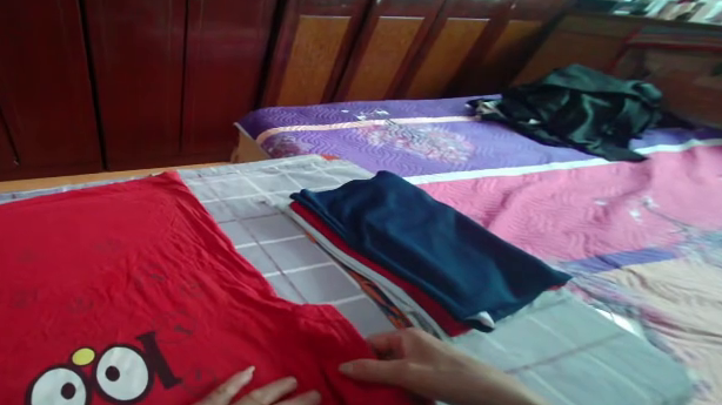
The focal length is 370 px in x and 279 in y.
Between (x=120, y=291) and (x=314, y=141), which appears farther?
(x=314, y=141)

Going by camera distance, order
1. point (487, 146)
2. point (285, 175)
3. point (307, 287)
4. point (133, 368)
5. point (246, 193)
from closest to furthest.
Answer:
point (133, 368) → point (307, 287) → point (246, 193) → point (285, 175) → point (487, 146)

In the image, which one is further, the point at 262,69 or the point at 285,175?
the point at 262,69

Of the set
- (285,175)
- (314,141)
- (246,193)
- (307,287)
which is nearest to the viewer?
(307,287)

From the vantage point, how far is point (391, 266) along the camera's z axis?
0.464 metres

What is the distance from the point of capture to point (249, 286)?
1.276 ft

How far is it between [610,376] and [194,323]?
1.273 ft

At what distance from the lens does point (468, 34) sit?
202.4 cm

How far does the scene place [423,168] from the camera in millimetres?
1209

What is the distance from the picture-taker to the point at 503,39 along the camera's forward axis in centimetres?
212.2

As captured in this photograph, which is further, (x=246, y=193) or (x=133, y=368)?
(x=246, y=193)

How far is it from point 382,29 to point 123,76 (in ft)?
3.673

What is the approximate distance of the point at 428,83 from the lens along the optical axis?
2158 mm

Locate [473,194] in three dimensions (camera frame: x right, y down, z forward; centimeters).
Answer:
(25.2, -2.5, 112.8)

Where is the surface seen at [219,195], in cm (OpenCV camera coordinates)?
(-20.1, -1.3, 52.9)

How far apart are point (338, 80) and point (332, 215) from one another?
60.70 inches

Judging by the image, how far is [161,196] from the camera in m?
0.478

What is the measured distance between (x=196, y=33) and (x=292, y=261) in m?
1.341

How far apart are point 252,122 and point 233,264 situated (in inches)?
38.59

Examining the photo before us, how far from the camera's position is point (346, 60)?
175.5 cm

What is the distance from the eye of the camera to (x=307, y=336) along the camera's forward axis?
1.159 ft

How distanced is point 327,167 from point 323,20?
4.012 ft

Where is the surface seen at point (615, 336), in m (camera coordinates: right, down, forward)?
(0.233, 0.181, 0.515)
